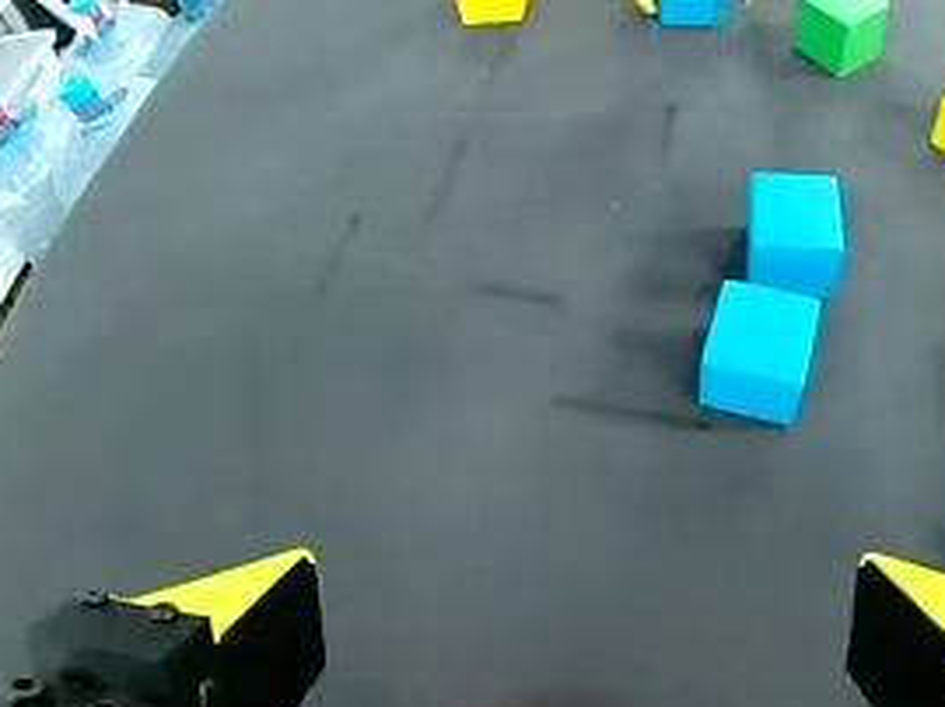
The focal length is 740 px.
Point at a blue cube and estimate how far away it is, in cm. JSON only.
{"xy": [764, 330], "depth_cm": 20.7}
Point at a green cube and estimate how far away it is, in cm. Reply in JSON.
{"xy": [841, 15], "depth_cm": 27.9}
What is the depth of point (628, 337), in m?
0.245
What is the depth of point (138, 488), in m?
0.234
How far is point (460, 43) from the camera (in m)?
0.344
